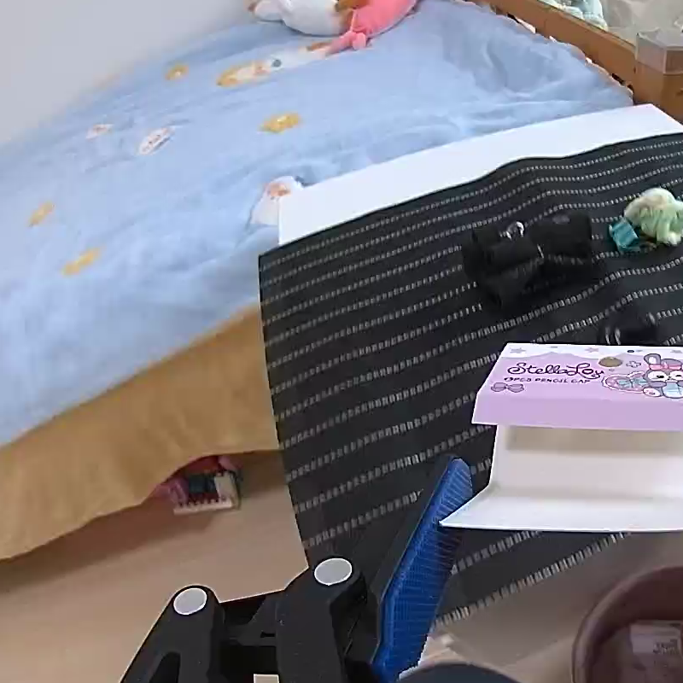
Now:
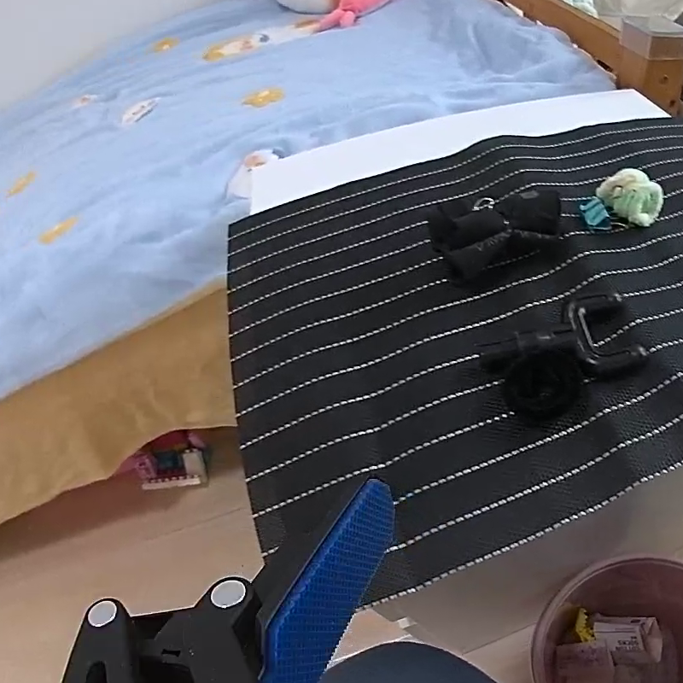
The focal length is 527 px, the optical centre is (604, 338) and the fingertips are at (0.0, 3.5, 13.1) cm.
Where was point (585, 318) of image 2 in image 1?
[621, 339]
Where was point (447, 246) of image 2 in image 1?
[483, 273]
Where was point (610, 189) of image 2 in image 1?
[637, 210]
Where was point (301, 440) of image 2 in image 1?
[349, 467]
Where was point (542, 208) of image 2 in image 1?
[574, 233]
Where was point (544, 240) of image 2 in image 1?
[577, 264]
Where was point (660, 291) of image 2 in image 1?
out of view
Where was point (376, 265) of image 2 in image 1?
[411, 293]
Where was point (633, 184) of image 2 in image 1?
[659, 204]
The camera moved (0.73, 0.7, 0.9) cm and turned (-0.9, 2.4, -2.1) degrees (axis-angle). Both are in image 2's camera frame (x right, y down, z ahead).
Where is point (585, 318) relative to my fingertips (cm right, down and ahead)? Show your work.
Match in image 1: (621, 339)
Lens distortion: small
With the camera's turn undone = (621, 339) rotated by (0.9, -2.4, 2.1) degrees = (599, 331)
Shift in x = 599 − 585 = 14 px
Pixels from centre = 599 − 604 = -5 px
Depth = (focal length × move right − pixels from centre × move ahead) ÷ shift = (527 × 0.73 − (-5) × 0.9) ÷ 14 = (384.71 − (-4.5)) ÷ 14 = 389.21 ÷ 14 = 27.8 cm
Right of the camera = (x − centre x) × depth ÷ focal length = (585 − 604) × 27.8 ÷ 527 = -1.0 cm
Down from the camera = (y − centre y) × depth ÷ focal length = (318 − 338) × 27.8 ÷ 527 = -1.1 cm
Offset = (right, down, depth) − fingertips = (-1.0, -1.1, 27.8) − (0.0, 3.5, 13.1) = (-1.0, -4.6, 14.7) cm
Between the fingers? no
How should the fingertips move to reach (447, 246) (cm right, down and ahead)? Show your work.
Match in image 1: (483, 273)
Lens distortion: too large to triangulate
Depth ≈ 28.2 cm
Right of the camera ≈ -8.8 cm
Down from the camera ≈ -5.1 cm
Offset = (right, down, depth) − fingertips = (-8.8, -5.1, 28.2) − (0.0, 3.5, 13.1) = (-8.8, -8.6, 15.1) cm
Between the fingers? no
